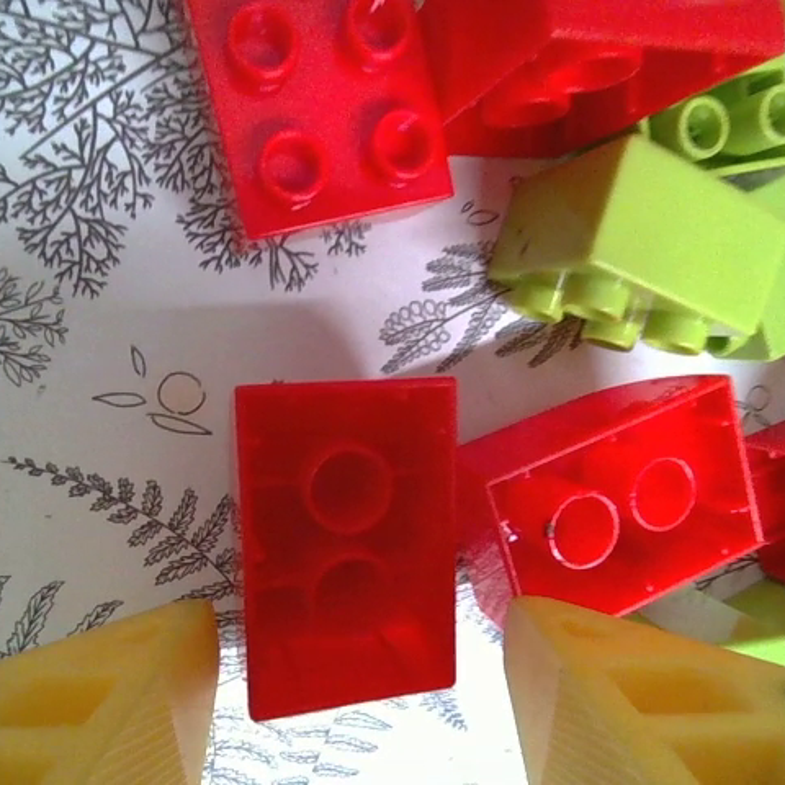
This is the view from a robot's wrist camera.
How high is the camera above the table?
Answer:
Around 0.108 m
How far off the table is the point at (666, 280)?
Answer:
Around 0.031 m
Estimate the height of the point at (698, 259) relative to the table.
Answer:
Around 0.031 m
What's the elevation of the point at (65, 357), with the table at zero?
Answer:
Around 0.000 m
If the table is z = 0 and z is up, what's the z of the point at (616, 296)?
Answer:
Around 0.028 m
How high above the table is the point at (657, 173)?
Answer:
Around 0.031 m
